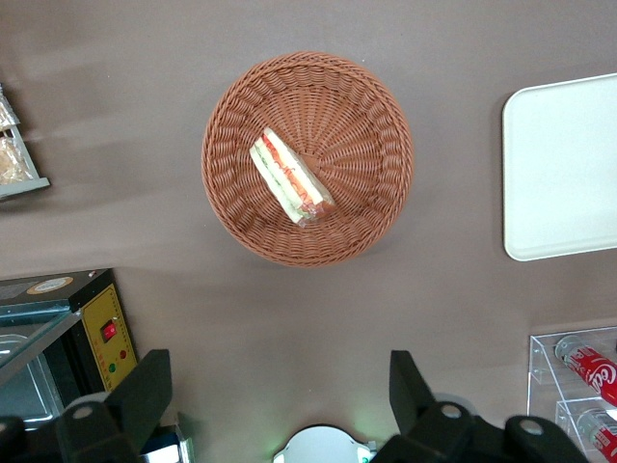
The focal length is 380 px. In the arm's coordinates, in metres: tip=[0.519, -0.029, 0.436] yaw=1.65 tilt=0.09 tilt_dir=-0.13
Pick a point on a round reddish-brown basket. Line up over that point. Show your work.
Round reddish-brown basket: pixel (366, 145)
Where the gripper would land: (304, 215)
Offset right in the image ~ 0.089 m
Offset up in the image ~ 0.081 m
Image right, in the arm's axes = (cos(yaw), sin(yaw)) = (cos(1.65), sin(1.65)) = (-0.079, 0.997)
Image up, in the arm's axes = (-sin(yaw), cos(yaw)) = (-0.997, -0.079)
Move = offset right * image right + offset up * image up = 0.089 * (-0.079, 0.997) + 0.081 * (-0.997, -0.079) = (-0.088, 0.082) m
New position = tip + move = (0.519, -0.029) + (-0.088, 0.082) = (0.431, 0.053) m
Length of the move = sqrt((-0.088)**2 + 0.082**2) = 0.120 m
Lined up before moving (within 0.02 m)? 0.120 >= 0.02, so no
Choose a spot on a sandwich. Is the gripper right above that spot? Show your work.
Sandwich: pixel (291, 177)
Where the gripper would land: (304, 215)
Offset right in the image ~ -0.017 m
Offset up in the image ~ 0.042 m
Image right, in the arm's axes = (cos(yaw), sin(yaw)) = (cos(1.65), sin(1.65)) = (-0.079, 0.997)
Image up, in the arm's axes = (-sin(yaw), cos(yaw)) = (-0.997, -0.079)
Move = offset right * image right + offset up * image up = -0.017 * (-0.079, 0.997) + 0.042 * (-0.997, -0.079) = (-0.041, -0.020) m
New position = tip + move = (0.519, -0.029) + (-0.041, -0.020) = (0.478, -0.049) m
Length of the move = sqrt((-0.041)**2 + (-0.020)**2) = 0.046 m
Lined up (within 0.02 m)? 0.046 >= 0.02, so no
